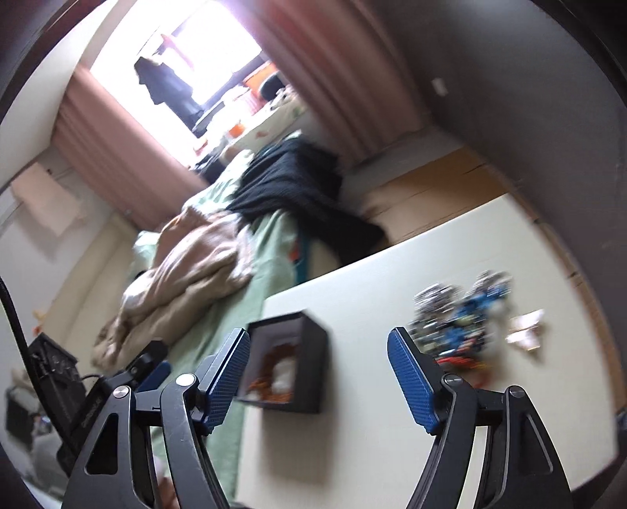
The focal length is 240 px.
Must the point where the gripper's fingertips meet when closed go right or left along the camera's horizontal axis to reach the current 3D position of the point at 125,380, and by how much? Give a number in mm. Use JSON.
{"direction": "left", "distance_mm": 130}

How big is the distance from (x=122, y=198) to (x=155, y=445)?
2.16 meters

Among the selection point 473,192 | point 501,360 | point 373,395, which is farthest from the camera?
point 473,192

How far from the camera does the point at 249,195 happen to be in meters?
0.73

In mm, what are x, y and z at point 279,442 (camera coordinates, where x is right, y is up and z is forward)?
(-45, -210, 236)

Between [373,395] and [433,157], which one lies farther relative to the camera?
[433,157]

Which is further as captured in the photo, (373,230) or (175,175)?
(175,175)

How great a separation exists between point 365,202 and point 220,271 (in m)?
0.91

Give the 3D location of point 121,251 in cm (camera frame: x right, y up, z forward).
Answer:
(-187.9, 17.1, 175.4)

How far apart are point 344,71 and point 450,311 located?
4.672ft

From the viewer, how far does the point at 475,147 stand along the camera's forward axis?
86.5 cm

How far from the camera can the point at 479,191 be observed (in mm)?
790

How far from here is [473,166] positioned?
2.905 ft

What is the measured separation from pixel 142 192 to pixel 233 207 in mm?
1570

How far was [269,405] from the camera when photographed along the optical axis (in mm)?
226

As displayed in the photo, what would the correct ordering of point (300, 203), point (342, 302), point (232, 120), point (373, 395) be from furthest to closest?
point (232, 120), point (300, 203), point (342, 302), point (373, 395)

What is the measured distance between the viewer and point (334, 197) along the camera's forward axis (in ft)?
3.65

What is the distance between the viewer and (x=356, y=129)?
1285mm

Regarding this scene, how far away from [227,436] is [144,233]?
125.5 cm

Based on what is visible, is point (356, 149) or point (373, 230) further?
point (356, 149)

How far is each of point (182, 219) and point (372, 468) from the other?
0.81m

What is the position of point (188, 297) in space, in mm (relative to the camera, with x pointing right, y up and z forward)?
(-305, -66, 513)

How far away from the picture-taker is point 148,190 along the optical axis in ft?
5.21

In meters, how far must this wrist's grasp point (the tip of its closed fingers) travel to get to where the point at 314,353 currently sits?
0.14

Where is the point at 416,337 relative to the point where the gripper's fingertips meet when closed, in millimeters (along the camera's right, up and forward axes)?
(100, -33, 95)

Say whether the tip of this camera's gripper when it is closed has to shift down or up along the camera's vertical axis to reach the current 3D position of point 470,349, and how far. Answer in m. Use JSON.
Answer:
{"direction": "down", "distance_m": 0.031}

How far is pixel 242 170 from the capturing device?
1.19 m
